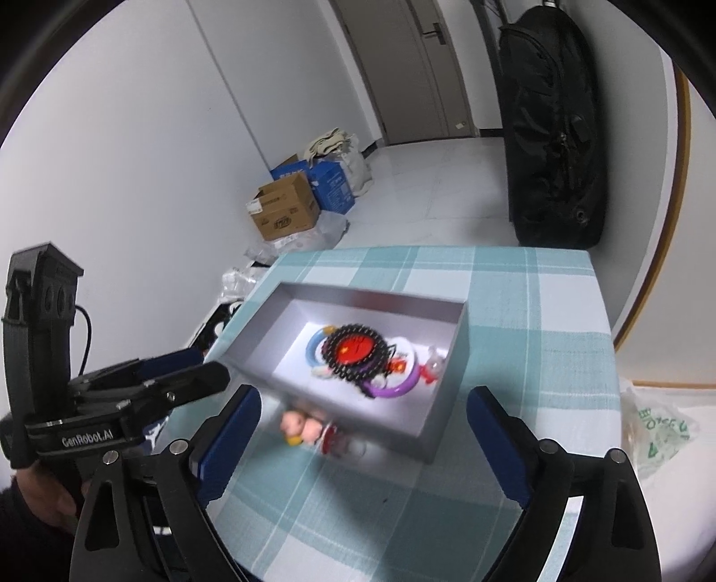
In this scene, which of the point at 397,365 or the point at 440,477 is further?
the point at 397,365

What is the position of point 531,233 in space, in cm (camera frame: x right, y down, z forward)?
(28.6, -13.2, 40.1)

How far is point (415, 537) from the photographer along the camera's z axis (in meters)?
0.13

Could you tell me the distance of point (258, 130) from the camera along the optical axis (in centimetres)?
111.1

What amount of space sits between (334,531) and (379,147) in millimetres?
2703

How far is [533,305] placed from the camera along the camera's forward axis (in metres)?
0.22

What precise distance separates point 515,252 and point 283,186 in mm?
1050

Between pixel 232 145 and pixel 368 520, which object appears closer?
pixel 368 520

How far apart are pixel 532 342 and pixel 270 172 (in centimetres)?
143.0

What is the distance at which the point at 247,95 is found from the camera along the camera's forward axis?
97.9 cm

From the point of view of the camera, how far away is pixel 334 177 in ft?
4.21

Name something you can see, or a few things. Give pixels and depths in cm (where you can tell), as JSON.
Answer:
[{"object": "plastic bag", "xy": [658, 434]}, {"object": "purple ring", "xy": [398, 389]}, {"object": "pink pig charm", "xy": [300, 430], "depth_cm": 19.7}, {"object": "grey open box", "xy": [441, 389], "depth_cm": 14.4}]

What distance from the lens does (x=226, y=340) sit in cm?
32.5

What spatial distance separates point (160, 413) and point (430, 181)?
5.320 feet

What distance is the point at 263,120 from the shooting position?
1124 millimetres

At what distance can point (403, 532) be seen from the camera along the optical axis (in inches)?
5.26

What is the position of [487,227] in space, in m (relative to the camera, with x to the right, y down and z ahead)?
(0.491, -0.334, 1.003)

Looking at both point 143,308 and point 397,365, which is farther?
point 143,308
